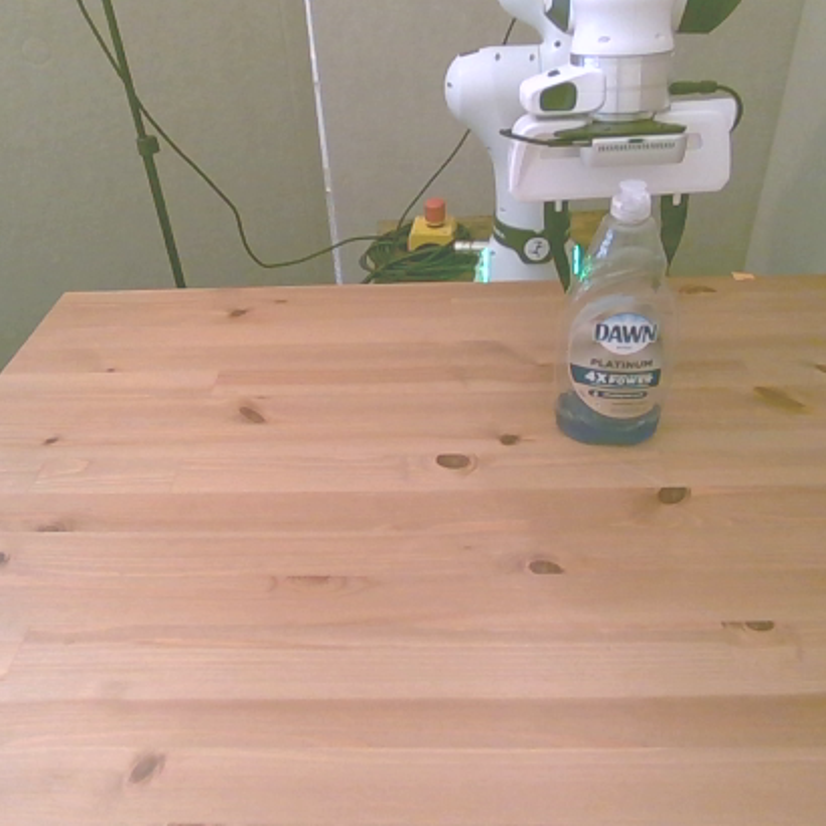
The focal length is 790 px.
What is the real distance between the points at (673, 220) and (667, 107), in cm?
10.7
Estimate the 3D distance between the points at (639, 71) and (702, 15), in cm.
12.3
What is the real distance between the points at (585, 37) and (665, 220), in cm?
18.5
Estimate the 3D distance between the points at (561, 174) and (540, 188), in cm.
2.1
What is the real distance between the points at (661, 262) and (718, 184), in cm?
8.7
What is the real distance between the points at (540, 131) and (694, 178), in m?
0.147
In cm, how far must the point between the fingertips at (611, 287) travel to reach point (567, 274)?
5.0
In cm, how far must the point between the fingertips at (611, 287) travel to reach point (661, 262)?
5.3
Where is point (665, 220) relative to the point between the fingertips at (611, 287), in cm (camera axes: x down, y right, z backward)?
-5.9, 4.0, 4.3
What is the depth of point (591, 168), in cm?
70.8
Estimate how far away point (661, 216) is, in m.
0.734
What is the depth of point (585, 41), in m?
0.657
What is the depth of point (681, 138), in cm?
69.6
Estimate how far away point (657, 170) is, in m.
0.707
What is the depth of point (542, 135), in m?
0.692
